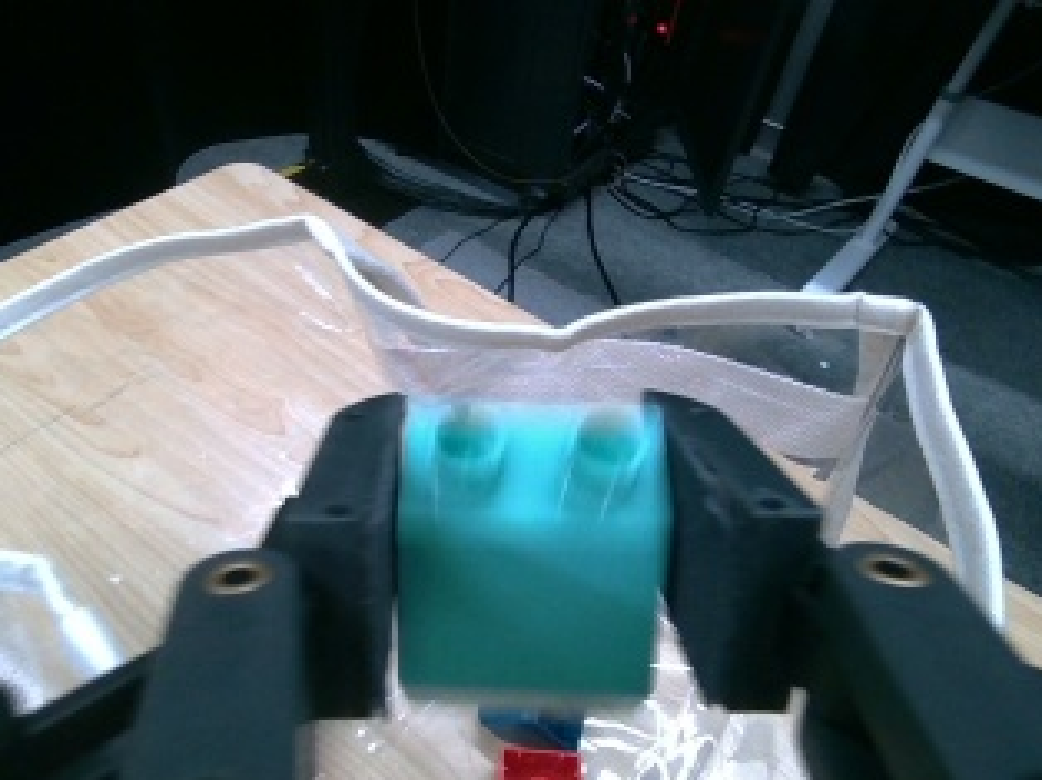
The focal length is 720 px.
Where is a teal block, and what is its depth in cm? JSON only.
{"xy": [535, 482], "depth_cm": 8.7}
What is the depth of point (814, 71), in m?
1.712
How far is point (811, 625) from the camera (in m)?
0.070
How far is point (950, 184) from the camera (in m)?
1.726
